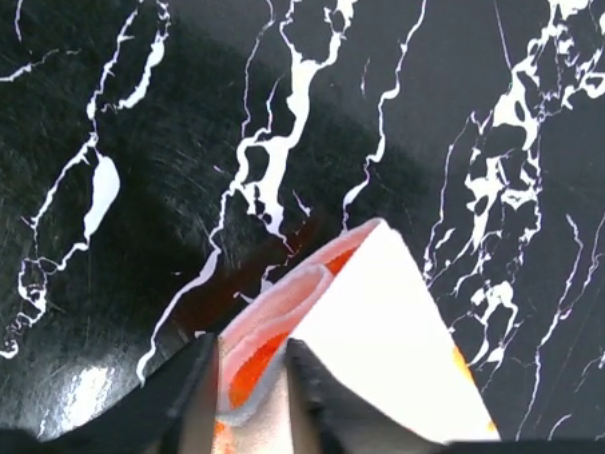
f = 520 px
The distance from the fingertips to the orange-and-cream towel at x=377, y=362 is 45 millimeters.
